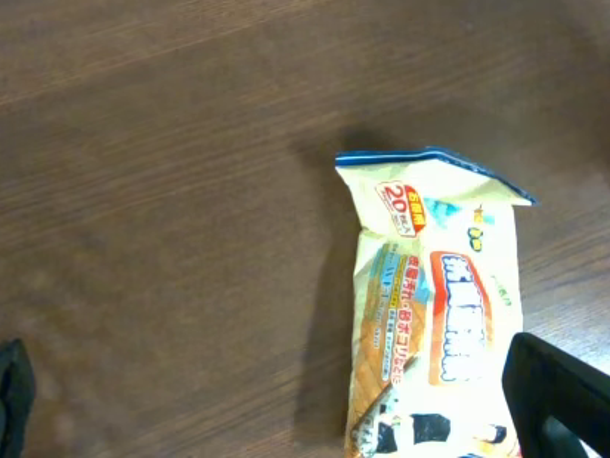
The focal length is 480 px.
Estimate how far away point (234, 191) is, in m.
0.35
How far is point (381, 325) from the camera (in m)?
0.31
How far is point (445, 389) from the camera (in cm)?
29.2
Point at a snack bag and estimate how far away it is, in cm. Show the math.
Location: (439, 318)
Endpoints: (355, 303), (519, 301)
Size in pixels = √((519 - 355)² + (303 - 301)²) = 164 px
Physical size ≈ 10.8 cm
Distance from the camera = focal length × physical size / size in pixels = 480 × 10.8 / 164 = 31.6 cm
